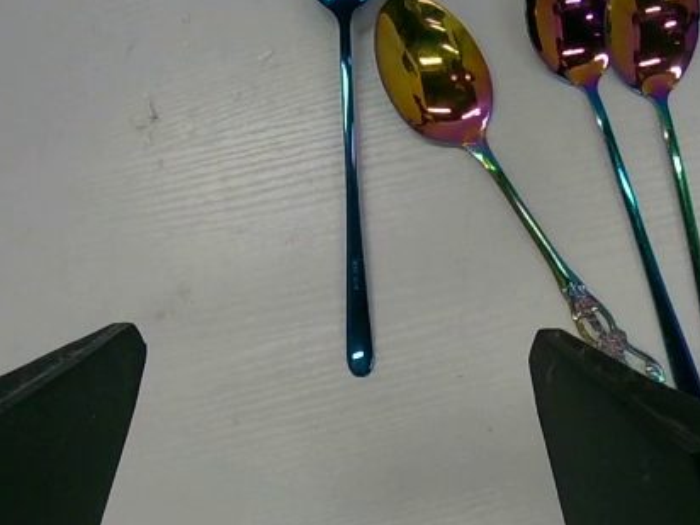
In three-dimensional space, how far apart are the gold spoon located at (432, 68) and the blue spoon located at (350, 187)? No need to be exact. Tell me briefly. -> About 6 centimeters apart.
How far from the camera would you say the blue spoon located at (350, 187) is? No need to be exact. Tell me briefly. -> The camera is 29 centimeters from the blue spoon located at (350, 187).
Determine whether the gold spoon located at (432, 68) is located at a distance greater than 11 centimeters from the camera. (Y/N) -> Y
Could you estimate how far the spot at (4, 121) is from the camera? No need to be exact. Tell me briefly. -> Roughly 32 centimeters.
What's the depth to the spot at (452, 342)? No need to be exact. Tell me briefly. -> 29 centimeters or so.
